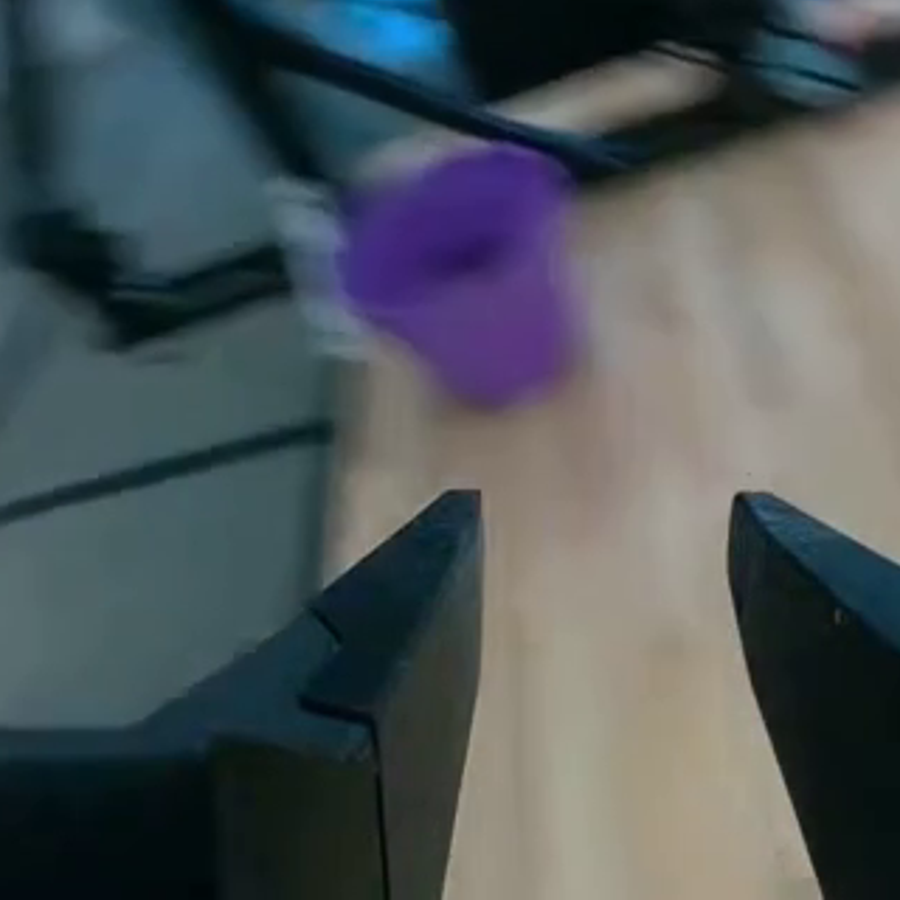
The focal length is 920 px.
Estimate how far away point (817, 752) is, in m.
0.089
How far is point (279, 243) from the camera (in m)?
0.922
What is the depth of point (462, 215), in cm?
67.6
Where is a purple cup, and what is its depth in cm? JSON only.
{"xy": [507, 352], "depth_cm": 60.0}
